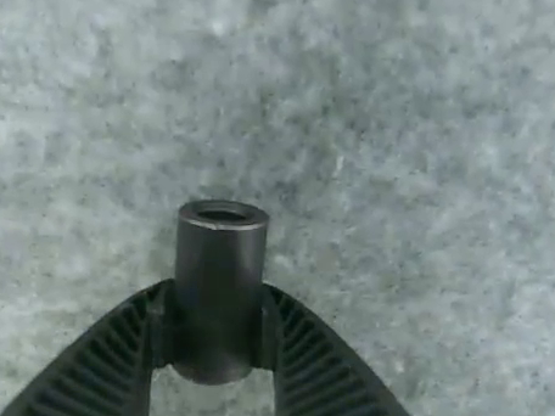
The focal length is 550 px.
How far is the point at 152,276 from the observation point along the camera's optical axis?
132 mm

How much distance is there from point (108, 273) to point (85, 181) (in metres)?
0.02

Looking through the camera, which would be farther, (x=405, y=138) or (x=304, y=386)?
(x=405, y=138)

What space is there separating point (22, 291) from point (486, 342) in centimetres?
11.6

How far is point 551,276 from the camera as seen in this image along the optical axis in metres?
0.14

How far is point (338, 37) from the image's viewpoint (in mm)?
129

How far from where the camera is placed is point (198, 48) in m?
0.13

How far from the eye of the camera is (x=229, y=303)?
4.43 inches

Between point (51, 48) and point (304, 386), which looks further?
point (51, 48)

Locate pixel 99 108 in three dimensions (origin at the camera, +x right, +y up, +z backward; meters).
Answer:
(-0.041, 0.023, -0.126)

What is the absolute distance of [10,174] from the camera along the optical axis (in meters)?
0.13

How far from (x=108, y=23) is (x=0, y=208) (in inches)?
1.97

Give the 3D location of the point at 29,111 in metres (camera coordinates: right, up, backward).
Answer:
(-0.057, 0.022, -0.125)

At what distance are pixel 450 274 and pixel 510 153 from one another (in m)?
0.03

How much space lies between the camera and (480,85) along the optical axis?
0.13 meters

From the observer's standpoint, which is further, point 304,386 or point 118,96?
point 118,96

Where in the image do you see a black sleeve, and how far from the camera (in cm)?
(219, 247), 10.9 cm

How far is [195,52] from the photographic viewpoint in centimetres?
12.6
